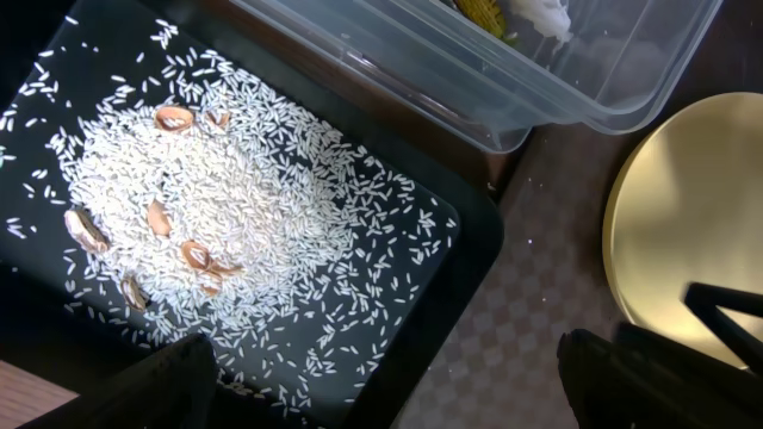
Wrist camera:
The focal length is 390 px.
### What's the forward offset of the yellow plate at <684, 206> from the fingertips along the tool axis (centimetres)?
17.5cm

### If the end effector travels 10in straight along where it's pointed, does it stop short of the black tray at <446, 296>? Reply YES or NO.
NO

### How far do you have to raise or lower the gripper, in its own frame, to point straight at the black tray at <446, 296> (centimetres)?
7.4cm down

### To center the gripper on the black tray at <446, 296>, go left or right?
Right

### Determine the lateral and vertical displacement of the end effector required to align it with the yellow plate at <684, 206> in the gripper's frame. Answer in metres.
0.212m right, 0.041m down

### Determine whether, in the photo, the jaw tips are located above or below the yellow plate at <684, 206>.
Below

